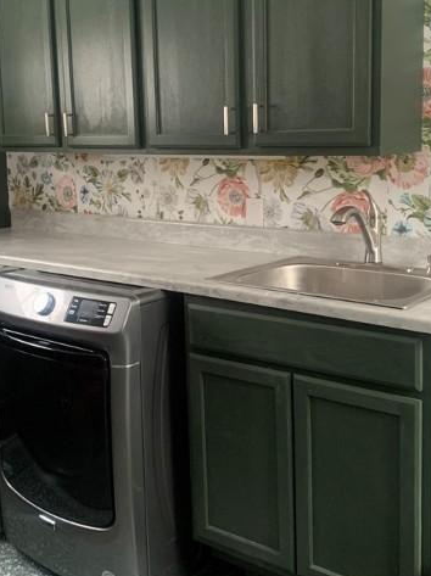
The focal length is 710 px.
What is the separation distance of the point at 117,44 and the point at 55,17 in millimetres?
373

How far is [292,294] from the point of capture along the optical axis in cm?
192

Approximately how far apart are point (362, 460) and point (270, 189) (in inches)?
43.6

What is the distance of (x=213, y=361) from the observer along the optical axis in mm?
2090

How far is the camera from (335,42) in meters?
1.99

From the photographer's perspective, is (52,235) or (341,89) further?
(52,235)

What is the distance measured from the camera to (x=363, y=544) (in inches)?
74.3

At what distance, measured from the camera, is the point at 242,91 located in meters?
2.23

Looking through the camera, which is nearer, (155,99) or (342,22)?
(342,22)

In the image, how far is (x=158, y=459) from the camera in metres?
2.19

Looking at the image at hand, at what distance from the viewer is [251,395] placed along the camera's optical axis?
2032 mm

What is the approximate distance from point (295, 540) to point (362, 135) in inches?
44.5

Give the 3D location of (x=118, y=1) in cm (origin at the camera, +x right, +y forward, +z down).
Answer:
(-35, 247, -102)

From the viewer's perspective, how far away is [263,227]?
8.68 ft

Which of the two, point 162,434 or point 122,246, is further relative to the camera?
point 122,246

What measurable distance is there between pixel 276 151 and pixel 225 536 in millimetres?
1160

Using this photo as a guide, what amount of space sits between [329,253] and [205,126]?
61 cm

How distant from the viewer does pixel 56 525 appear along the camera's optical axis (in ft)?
7.58

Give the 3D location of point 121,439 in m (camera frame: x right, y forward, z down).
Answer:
(-0.27, 2.10, 0.43)

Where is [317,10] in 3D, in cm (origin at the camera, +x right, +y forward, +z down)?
(29, 201, -80)

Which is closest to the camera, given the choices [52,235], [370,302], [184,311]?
[370,302]

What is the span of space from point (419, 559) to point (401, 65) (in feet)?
4.35

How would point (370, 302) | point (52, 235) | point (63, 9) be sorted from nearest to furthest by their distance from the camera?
1. point (370, 302)
2. point (63, 9)
3. point (52, 235)
